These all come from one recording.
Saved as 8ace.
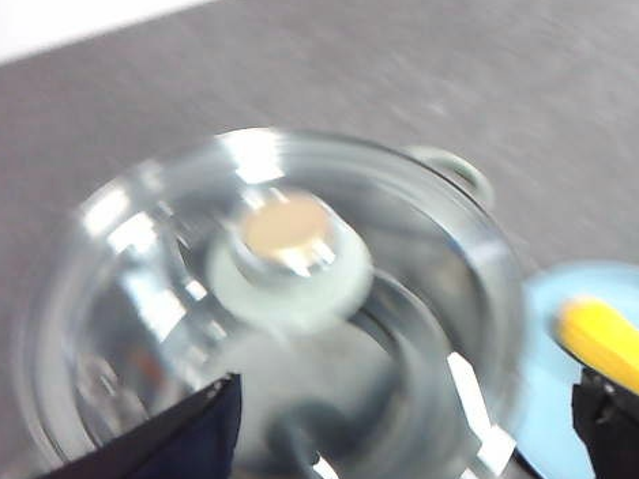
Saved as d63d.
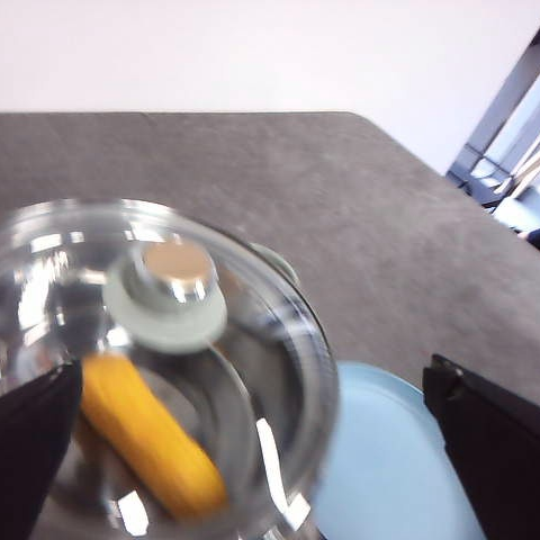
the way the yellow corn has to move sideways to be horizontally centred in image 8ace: left.
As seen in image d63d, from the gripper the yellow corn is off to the left.
